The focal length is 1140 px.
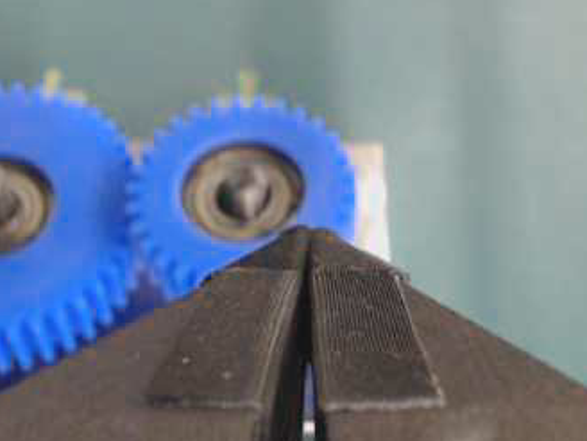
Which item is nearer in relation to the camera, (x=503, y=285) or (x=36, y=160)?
(x=36, y=160)

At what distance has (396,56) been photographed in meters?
0.437

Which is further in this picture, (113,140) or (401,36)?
(401,36)

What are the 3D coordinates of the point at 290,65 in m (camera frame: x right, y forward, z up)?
(-0.001, 0.434, 0.059)

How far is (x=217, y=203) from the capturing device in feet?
1.042

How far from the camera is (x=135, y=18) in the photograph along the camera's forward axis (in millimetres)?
445

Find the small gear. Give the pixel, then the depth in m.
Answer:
(244, 192), 0.310 m

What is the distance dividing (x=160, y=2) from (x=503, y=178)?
0.151 m

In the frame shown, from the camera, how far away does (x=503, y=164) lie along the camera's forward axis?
412mm

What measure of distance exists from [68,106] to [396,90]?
138 mm

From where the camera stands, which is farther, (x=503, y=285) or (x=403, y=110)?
(x=403, y=110)

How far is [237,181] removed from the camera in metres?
0.312

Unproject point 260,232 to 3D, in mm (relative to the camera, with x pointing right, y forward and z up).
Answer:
(-9, 312, -3)

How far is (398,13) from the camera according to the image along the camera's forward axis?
44.7 cm

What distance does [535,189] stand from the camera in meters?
0.407

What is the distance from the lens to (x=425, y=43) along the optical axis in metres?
0.440

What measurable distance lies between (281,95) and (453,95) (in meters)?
0.065

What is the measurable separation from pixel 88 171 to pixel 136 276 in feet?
0.148
